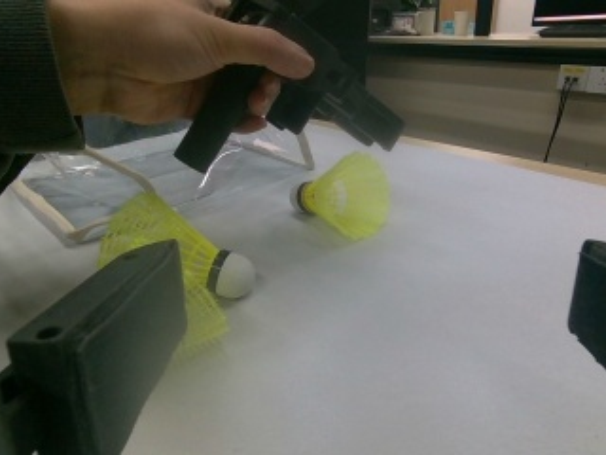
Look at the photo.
How far is the point at (x=196, y=55) from where the picture was taken (mm)? Number only.
Answer:
217
Please determine whether the point at (x=504, y=91) is closer to the camera than the point at (x=144, y=163).
Answer:
nope
Checking: how far is the point at (x=266, y=247) from my camera right now (mm)? Number only.
Answer:
307
How much farther away does the point at (x=82, y=169) sit than the point at (x=396, y=236) (mm)? Number only.
Answer:
170
What is the distance between the camera and the point at (x=294, y=171) (mm)? Number only.
Answer:
453
